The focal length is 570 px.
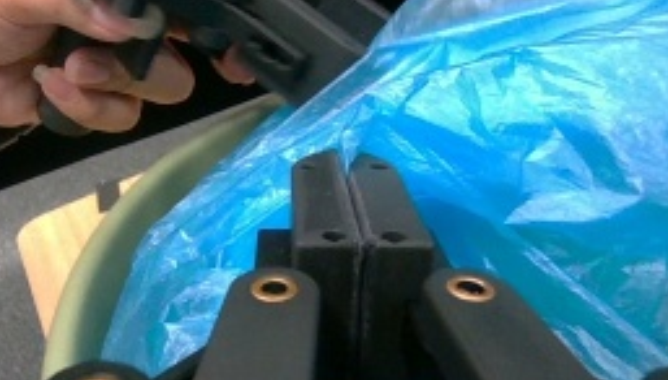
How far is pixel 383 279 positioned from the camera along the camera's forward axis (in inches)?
3.26

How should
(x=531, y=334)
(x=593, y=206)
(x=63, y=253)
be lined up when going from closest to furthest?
(x=531, y=334) → (x=593, y=206) → (x=63, y=253)

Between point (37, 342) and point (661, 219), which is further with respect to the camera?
point (37, 342)

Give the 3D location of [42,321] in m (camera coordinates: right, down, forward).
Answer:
(-0.219, 0.099, 0.407)

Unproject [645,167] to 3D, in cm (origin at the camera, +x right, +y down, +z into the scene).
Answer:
(6.4, -0.5, 12.2)

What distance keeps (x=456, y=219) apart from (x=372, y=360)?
0.161 feet

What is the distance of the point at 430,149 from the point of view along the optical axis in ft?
0.428

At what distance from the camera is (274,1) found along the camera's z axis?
0.150 meters

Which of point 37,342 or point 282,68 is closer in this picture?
point 282,68

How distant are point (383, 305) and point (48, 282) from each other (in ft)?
1.410

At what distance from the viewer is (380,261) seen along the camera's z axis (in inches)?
3.22

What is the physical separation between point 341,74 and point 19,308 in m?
1.323

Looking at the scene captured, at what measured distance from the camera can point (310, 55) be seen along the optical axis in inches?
6.10

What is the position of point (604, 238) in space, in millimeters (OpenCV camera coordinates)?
(55, 10, 121)

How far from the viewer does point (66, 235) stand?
475 millimetres

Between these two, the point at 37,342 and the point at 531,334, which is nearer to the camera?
the point at 531,334

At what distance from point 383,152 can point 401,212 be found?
45 mm

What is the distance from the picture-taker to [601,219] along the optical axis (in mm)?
119

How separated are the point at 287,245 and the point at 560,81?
78 millimetres

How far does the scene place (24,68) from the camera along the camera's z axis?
0.228 meters

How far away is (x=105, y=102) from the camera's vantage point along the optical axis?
22.5 cm

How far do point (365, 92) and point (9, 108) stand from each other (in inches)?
6.90

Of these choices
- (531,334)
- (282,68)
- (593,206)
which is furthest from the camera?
(282,68)
